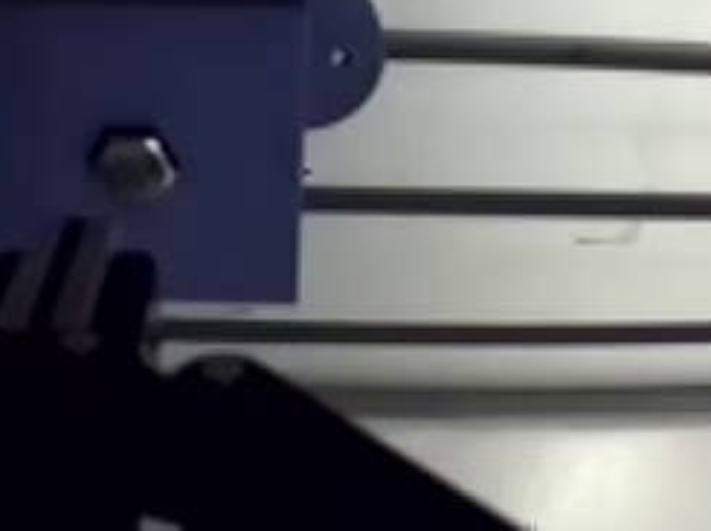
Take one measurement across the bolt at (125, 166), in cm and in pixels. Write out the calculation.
Physical span ≈ 1.9 cm
Opposite edges: (91, 166), (175, 166)
Apparent span = 175 - 91 = 84 px
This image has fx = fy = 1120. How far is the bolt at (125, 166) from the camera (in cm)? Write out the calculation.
Depth = focal length · physical span / apparent span = 1120 · 1.9 / 84 = 25.3 cm
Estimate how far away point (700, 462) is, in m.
0.370
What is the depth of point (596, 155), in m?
0.321
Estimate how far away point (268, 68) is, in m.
0.233
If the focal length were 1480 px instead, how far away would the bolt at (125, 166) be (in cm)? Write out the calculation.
Depth = focal length · physical span / apparent span = 1480 · 1.9 / 84 = 33.5 cm
